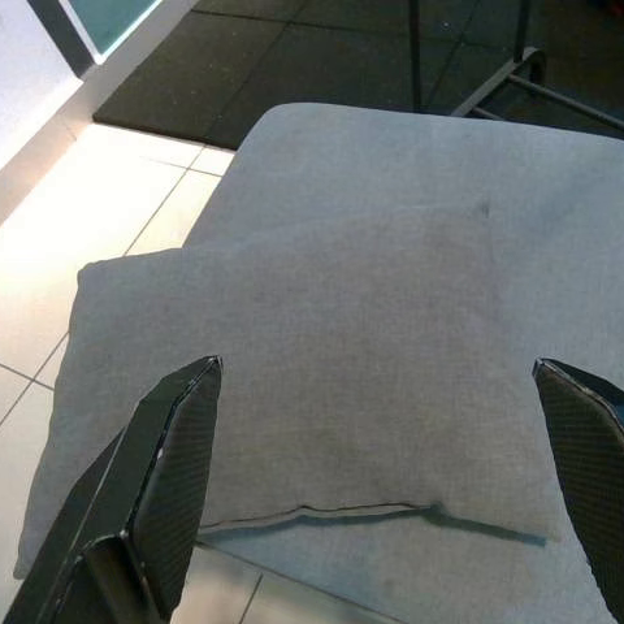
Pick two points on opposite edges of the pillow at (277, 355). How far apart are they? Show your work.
Physical size ≈ 21.2 cm
Endpoints: (269, 231), (288, 518)
Size in the image = sqrt((288 - 269)^2 + (518 - 231)^2) = 288 px
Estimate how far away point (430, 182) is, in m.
0.56
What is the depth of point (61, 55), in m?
1.20
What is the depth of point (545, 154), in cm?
55.8
